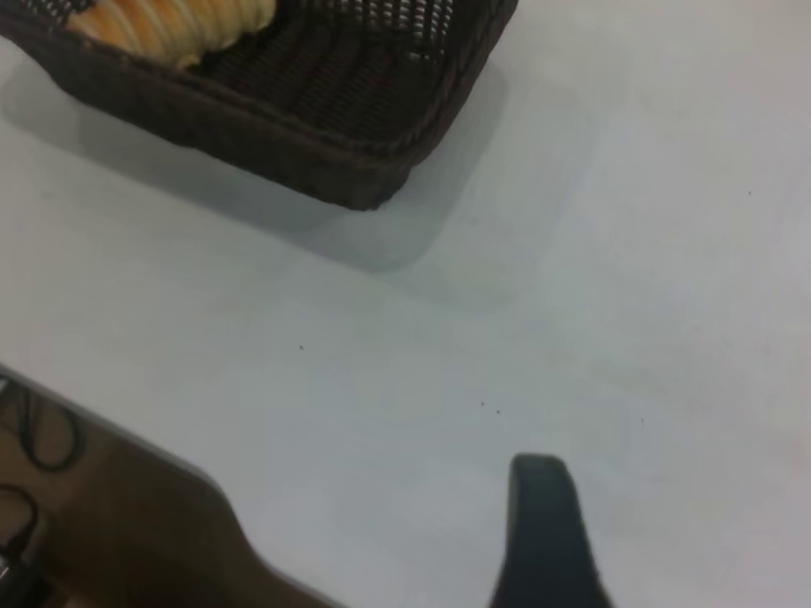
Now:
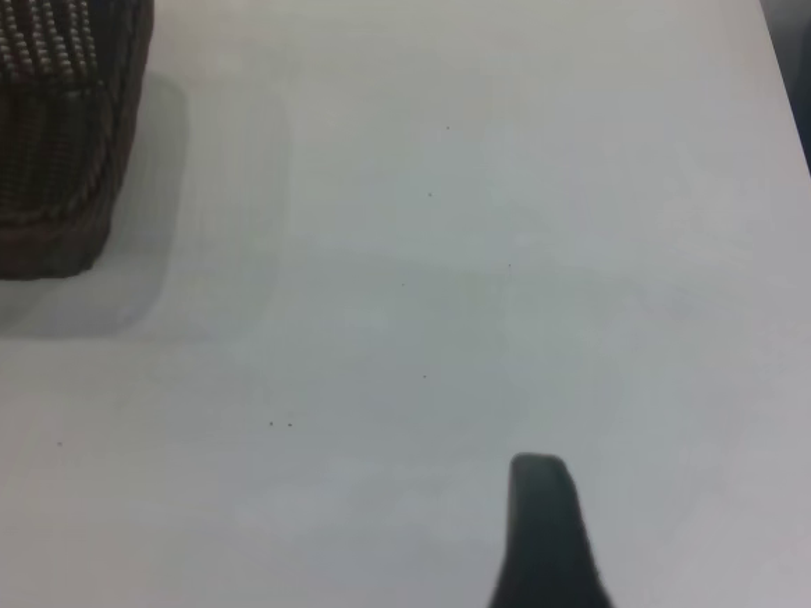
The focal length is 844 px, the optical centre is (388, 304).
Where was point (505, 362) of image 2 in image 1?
[734, 436]
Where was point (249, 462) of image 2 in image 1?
[454, 429]
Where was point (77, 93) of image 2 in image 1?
[417, 55]
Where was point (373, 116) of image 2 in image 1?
[682, 156]
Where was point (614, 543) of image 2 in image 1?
out of view
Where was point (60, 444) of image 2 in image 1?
[303, 348]
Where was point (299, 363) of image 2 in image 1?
[530, 360]
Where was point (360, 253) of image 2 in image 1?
[623, 281]
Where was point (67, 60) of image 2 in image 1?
[421, 23]
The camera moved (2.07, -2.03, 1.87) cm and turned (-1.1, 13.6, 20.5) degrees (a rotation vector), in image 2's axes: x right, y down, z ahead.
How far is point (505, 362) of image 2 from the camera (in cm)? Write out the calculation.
In image 1: (734, 436)
Lens distortion: small
Corrected for the turn = (734, 436) rotated by (1.1, -13.6, -20.5) degrees = (540, 325)
Shift in y = 325 − 362 = -37 px
Pixels from centre = 325 − 304 = 21 px
Depth = (focal length × move down − pixels from centre × move ahead) ÷ shift = (844 × (-2.03) − 21 × 1.87) ÷ (-37) = (-1713.32 − 39.27) ÷ (-37) = -1752.59 ÷ (-37) = 47.4 cm
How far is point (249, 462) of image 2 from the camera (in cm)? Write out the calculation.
In image 1: (454, 429)
Lens distortion: small
Corrected for the turn = (454, 429) rotated by (1.1, -13.6, -20.5) degrees = (294, 418)
Shift in x = 294 − 249 = 45 px
Pixels from centre = 294 − 388 = -94 px
Depth = (focal length × move right − pixels from centre × move ahead) ÷ shift = (844 × 2.07 − (-94) × 1.87) ÷ 45 = (1747.08 − (-175.78)) ÷ 45 = 1922.86 ÷ 45 = 42.7 cm
